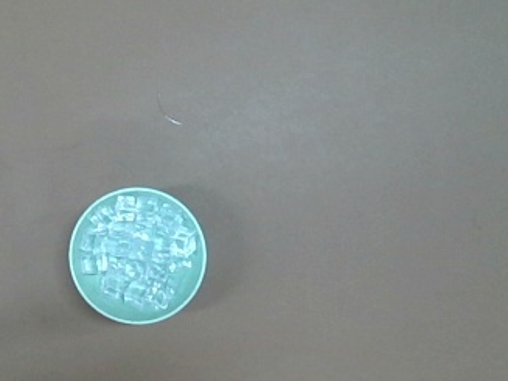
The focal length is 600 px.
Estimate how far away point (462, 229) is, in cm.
63.6
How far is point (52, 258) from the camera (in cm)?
63.6
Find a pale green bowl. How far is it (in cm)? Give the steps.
Location: (117, 310)
Edges: (137, 187), (137, 324)
Size in pixels = 324 - 187 = 137 px
True size ~ 13.5 cm
Distance = focal length * true size / size in pixels = 600 * 13.5 / 137 = 59.1 cm
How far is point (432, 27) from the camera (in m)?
0.613
